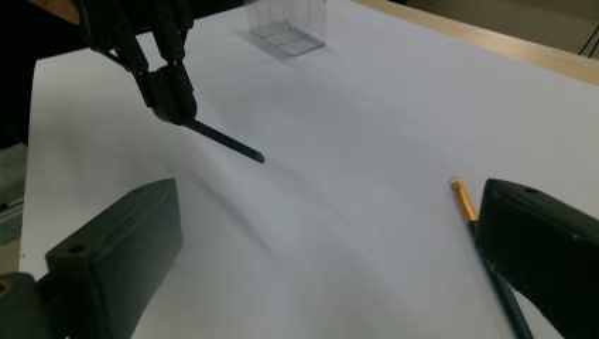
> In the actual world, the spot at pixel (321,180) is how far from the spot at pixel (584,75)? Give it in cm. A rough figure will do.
34 cm
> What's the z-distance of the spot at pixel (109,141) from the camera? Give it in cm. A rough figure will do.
30 cm
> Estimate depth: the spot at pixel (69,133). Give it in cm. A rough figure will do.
32 cm
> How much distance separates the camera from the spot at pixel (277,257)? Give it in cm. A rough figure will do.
20 cm
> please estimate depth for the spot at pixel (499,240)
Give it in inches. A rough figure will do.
3 in
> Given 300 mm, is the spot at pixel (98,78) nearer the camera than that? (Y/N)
N
